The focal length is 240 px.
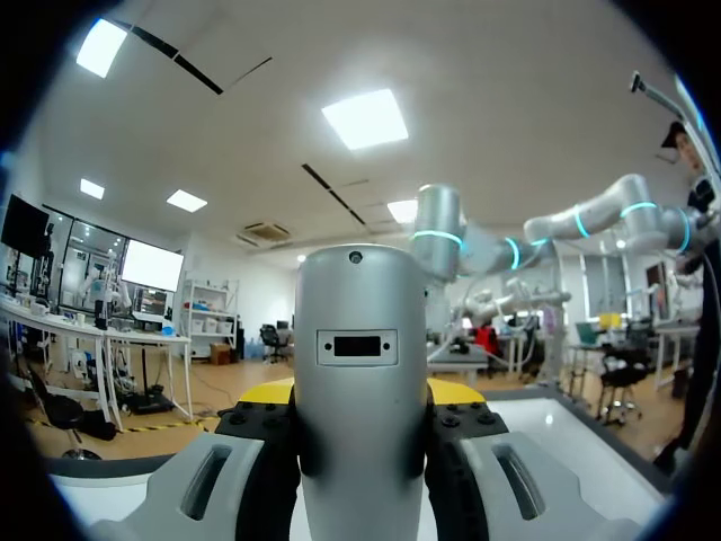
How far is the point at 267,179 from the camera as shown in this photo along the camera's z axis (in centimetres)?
260.9

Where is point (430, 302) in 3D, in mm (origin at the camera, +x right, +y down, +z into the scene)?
(110, 40, 393)

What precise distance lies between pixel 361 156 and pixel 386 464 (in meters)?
2.60

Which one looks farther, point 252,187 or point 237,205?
point 237,205

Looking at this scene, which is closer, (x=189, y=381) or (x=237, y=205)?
(x=189, y=381)

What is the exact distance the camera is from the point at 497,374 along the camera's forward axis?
3.75 m

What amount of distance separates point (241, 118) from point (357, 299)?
240.7cm

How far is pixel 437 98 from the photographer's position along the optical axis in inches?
57.73

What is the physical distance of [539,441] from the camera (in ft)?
0.88

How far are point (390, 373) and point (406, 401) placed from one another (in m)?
0.01

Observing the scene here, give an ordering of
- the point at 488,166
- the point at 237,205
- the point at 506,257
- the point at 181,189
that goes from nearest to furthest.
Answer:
the point at 506,257 → the point at 488,166 → the point at 181,189 → the point at 237,205

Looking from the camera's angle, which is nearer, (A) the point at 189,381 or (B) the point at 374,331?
(B) the point at 374,331

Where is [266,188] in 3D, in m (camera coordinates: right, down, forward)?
(-1.315, -1.192, 2.799)

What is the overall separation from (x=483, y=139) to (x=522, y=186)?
1065 mm

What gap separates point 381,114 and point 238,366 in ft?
14.61

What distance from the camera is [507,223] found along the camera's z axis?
3.45 meters

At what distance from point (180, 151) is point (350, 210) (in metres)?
2.55

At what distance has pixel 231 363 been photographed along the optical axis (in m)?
3.92

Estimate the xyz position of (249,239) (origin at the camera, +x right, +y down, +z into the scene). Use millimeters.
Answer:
(-2457, -834, 4567)

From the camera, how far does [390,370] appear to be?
0.07 metres

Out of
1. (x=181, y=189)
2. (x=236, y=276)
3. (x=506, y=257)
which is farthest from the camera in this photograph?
(x=236, y=276)

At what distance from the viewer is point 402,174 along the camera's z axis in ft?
8.43

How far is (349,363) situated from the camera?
7.2cm
